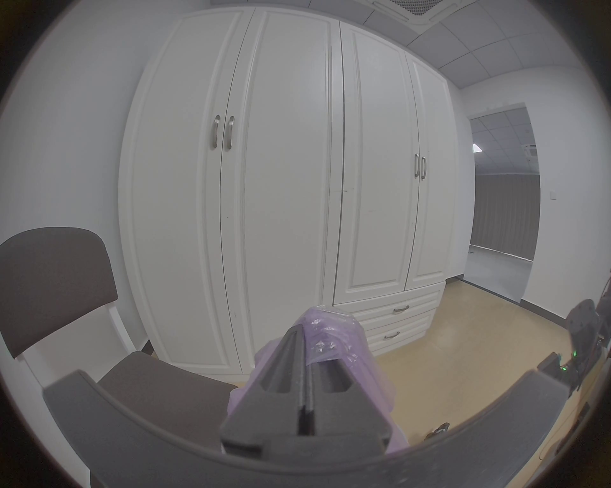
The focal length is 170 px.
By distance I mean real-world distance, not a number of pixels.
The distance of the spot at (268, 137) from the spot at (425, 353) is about 54.9 inches.
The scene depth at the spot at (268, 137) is 17.8 inches.
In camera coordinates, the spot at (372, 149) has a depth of 21.4 inches.
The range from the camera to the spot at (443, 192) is 27.0 inches.
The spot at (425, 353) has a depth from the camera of 30.8 inches.
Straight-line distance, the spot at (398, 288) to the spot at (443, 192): 22.2 inches.
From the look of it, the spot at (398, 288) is 28.5 inches from the camera.
